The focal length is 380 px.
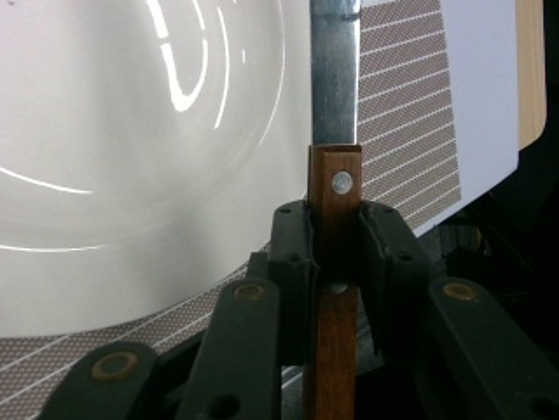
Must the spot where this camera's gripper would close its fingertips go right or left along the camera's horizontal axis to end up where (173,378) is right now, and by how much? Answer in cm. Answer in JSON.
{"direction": "left", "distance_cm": 3.3}

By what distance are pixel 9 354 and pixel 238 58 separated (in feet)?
0.51

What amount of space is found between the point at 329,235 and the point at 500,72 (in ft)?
0.95

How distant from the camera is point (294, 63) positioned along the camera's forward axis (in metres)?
0.17

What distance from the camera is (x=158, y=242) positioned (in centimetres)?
15.2

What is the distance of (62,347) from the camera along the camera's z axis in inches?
6.57

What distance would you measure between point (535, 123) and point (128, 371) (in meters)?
0.44

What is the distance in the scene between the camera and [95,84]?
0.15 meters

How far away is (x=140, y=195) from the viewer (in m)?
0.16

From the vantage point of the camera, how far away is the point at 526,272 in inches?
41.85

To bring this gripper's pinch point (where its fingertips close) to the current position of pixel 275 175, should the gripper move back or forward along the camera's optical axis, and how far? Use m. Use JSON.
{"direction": "forward", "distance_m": 0.058}

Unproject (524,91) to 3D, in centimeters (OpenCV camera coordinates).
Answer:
(23.6, -11.3, 34.9)

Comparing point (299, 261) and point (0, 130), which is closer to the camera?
point (299, 261)

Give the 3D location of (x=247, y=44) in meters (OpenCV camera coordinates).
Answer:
(-0.014, -0.073, 0.169)

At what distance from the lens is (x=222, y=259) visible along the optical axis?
161 mm

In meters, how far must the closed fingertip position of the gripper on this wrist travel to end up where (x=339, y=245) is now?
0.02

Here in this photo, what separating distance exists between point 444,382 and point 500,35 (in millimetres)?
315

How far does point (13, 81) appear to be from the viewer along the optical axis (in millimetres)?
140

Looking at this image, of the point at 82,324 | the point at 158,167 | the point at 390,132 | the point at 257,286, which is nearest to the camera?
the point at 257,286

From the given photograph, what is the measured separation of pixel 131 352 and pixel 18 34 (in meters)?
0.13

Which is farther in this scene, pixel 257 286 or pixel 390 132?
pixel 390 132

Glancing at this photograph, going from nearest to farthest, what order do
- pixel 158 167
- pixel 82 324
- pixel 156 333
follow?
1. pixel 82 324
2. pixel 158 167
3. pixel 156 333

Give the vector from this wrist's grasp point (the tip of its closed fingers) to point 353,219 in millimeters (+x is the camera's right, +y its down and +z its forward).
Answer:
(3, -6, -21)

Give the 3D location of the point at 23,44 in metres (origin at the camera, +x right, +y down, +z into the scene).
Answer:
(-0.091, -0.059, 0.140)

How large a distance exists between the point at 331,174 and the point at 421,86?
20.0 centimetres

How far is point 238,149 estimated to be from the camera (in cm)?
16.8
